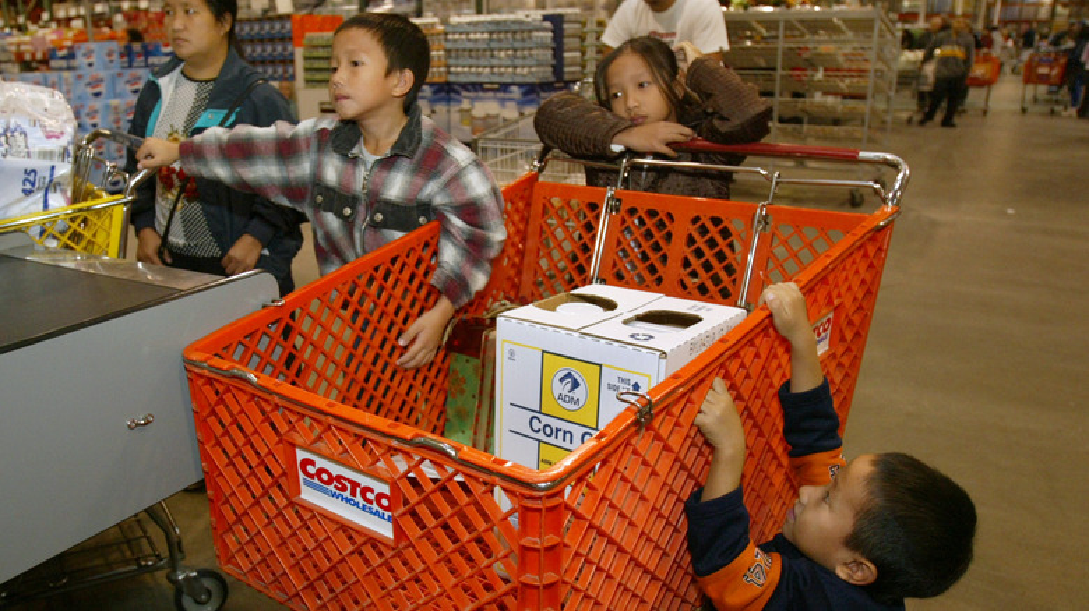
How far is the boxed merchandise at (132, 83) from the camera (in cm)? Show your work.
Edges: (109, 82), (145, 82)
Actual span ≈ 34.7 cm
Span in pixels = 145 - 109 = 36 px
Focal length ≈ 790 px
Depth = focal length * actual span / span in pixels = 790 * 34.7 / 36 = 761.5 cm
